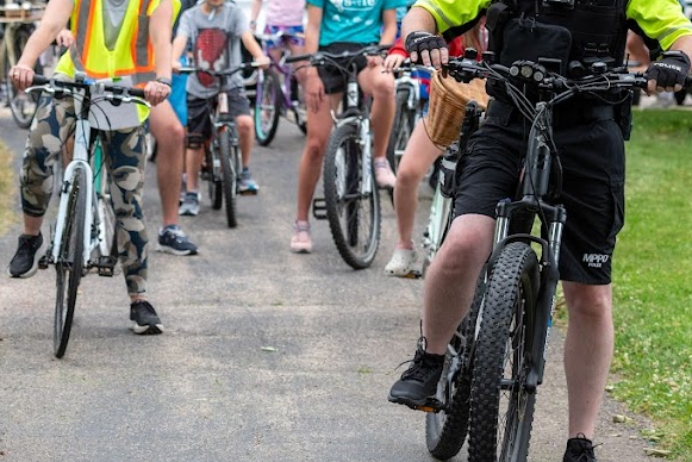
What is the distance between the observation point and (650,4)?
6.31 metres

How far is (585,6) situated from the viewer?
6.28 metres

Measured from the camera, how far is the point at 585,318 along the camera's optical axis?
6.44 m

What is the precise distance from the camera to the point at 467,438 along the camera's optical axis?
638 cm

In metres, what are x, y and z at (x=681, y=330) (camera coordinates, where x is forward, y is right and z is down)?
(8.96, 1.44, 0.43)

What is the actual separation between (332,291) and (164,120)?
3.92 feet

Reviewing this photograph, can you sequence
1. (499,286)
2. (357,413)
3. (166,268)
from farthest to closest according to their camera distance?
(166,268) → (357,413) → (499,286)

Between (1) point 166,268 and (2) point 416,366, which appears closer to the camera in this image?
(2) point 416,366

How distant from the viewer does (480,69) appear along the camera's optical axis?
6.10 m

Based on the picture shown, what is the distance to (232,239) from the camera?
39.3 ft

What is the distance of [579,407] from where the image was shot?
655 cm

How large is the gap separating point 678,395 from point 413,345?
5.20 ft

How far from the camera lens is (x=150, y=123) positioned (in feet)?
33.7

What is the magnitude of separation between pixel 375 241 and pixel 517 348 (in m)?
5.06

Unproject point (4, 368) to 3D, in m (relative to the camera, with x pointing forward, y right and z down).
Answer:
(8.33, -1.38, 0.56)

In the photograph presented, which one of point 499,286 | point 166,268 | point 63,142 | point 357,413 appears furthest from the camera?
point 166,268

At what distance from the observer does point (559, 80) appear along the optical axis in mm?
6100

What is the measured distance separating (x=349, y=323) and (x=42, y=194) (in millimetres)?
1519

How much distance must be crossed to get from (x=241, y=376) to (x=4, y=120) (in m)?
10.5

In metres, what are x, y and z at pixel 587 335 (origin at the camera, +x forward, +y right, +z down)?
(6.45, 0.75, 0.32)

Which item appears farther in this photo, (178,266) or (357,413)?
(178,266)

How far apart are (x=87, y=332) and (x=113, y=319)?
36 centimetres

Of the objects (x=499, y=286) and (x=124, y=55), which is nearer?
(x=499, y=286)
